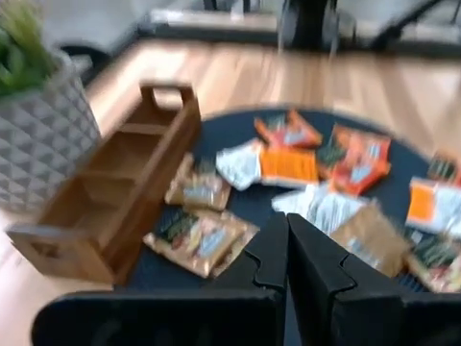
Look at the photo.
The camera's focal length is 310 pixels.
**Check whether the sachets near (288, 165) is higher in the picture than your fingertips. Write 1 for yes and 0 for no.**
1.

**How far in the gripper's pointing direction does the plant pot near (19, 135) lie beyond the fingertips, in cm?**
Close to 16.5 cm.

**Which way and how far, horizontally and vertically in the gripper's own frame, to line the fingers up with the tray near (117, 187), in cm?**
Move the gripper 15.1 cm left and 5.8 cm down.

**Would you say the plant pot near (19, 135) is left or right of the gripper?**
Pretty sure it's left.

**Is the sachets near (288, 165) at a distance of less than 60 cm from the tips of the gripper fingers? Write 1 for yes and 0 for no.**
1

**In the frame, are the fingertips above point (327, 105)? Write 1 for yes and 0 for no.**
0.

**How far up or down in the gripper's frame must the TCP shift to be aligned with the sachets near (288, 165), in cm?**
Shift 5.8 cm down.

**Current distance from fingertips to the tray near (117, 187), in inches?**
It's 9.5 in.

